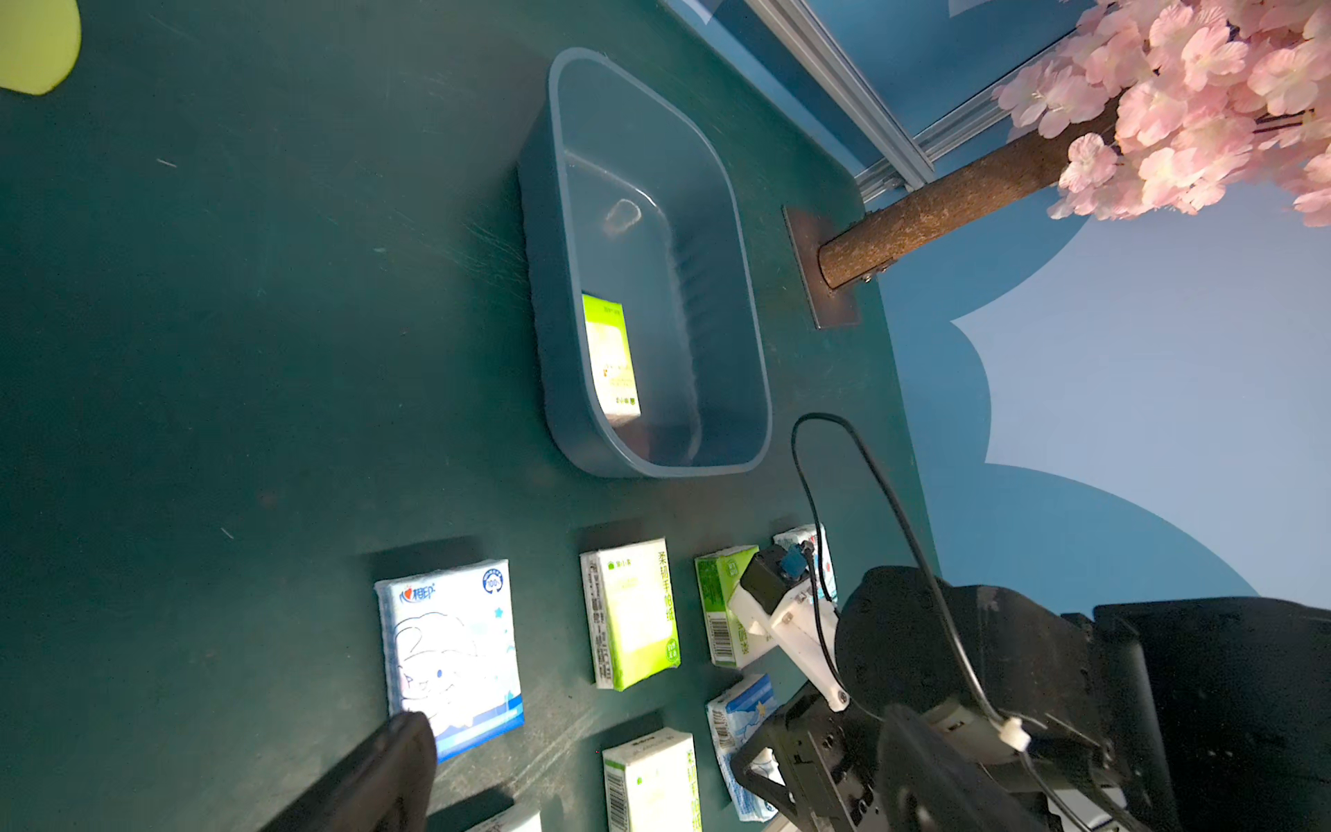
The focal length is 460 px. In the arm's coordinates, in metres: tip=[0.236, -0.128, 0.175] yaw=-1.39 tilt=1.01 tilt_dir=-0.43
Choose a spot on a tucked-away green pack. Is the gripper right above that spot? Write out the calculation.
Tucked-away green pack: at (719, 606)
Spot straight below the gripper: (434, 656)
Error right in the picture ~ 0.192 m
Error up in the picture ~ 0.015 m
Picture right, in the arm's axes = (cos(yaw), sin(yaw)) = (cos(-1.39), sin(-1.39)) = (0.180, -0.984)
Picture up, in the arm's axes = (-sin(yaw), cos(yaw)) = (0.984, 0.180)
Move = error right * picture right + error up * picture up = 0.192 * (0.180, -0.984) + 0.015 * (0.984, 0.180) = (0.049, -0.186) m
Goal = tip + move = (0.236, -0.128) + (0.049, -0.186) = (0.285, -0.314) m
Length of the move = sqrt(0.049**2 + (-0.186)**2) = 0.192 m
Lined up (within 0.02 m)? 0.192 >= 0.02, so no
